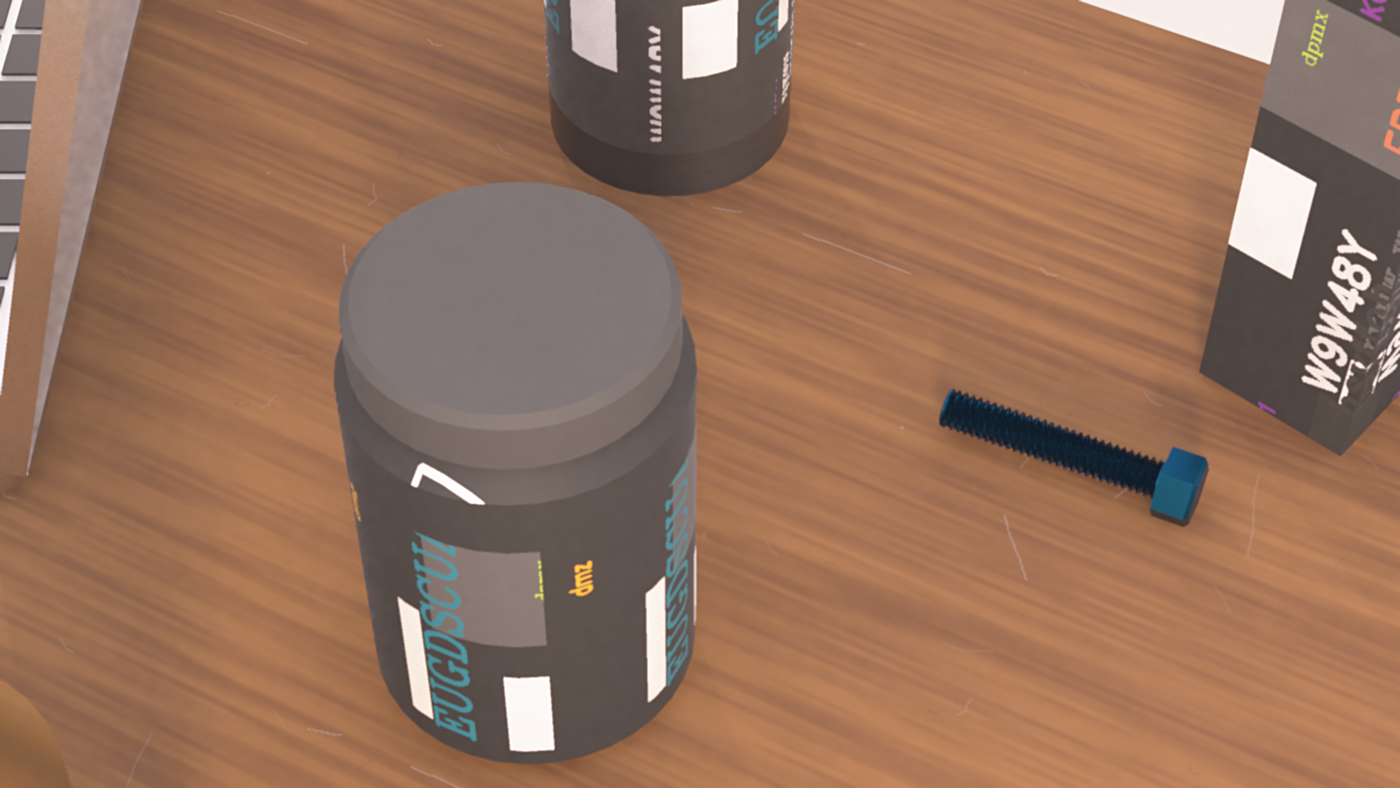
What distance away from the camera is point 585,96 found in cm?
63.5

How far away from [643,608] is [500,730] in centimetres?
4.3

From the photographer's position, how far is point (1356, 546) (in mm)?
574

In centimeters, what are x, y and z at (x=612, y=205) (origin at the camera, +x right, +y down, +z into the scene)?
(-1.7, -3.7, 48.6)

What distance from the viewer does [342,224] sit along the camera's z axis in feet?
2.11

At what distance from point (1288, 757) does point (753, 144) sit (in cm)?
21.5

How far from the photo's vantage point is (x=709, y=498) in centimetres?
58.3

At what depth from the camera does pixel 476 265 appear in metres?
0.47

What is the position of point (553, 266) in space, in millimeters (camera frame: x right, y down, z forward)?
(-28, -24, 475)

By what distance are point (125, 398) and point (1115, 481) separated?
239 mm

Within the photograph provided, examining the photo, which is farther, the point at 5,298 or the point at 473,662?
the point at 5,298

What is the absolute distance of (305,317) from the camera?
621 mm

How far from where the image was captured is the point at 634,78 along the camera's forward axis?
622mm

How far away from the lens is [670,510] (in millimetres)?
490

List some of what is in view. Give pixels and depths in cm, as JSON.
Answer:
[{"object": "jar", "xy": [522, 468], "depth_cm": 45.8}]

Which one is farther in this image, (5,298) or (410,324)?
(5,298)

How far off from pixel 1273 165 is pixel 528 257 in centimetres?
17.9

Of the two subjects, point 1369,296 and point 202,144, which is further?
point 202,144
